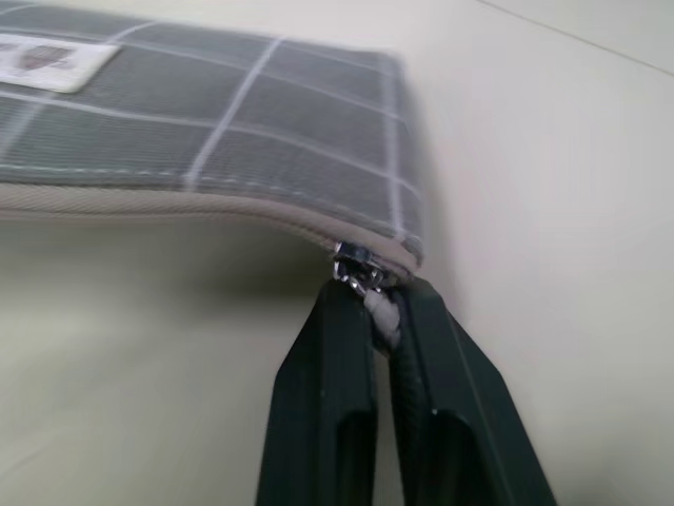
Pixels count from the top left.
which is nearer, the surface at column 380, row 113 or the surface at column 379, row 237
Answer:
The surface at column 379, row 237 sits closer.
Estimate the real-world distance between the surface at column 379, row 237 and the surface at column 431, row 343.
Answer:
Around 0.023 m.
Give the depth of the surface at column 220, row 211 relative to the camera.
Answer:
Estimated at 0.077 m.
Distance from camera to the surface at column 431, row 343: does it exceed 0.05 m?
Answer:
Yes.
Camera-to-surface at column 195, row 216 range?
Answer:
That's 0.078 m.
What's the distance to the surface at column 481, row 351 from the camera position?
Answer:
0.067 m, roughly.
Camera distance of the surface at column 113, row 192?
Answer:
It's about 0.075 m away.
